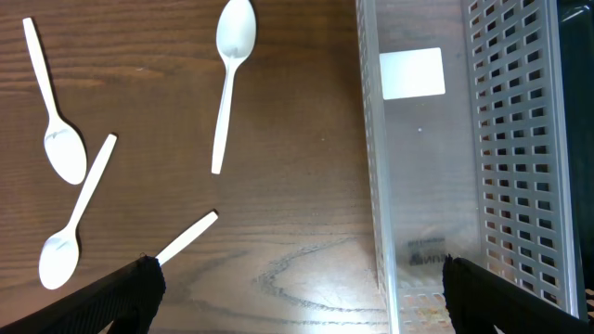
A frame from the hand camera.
> camera to the white handle seen at (96, 172) distance pls
Use meters. Return JSON.
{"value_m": 0.298}
> How far forward until the jaws are level with the white plastic spoon seen at (58, 260), in meters? Return JSON.
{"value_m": 0.155}
> Is the white handle seen at (96, 172) left or right of the robot hand? Return JSON.
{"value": "left"}
> State whether the white plastic spoon seen at (58, 260) appears left or right of the gripper. Return JSON.
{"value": "left"}
